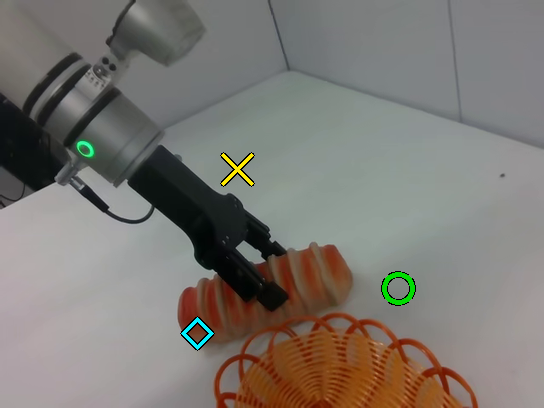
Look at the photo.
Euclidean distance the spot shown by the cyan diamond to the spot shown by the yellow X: 34.0 centimetres
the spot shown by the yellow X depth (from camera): 76.1 centimetres
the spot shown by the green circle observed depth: 47.5 centimetres
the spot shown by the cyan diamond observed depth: 46.7 centimetres
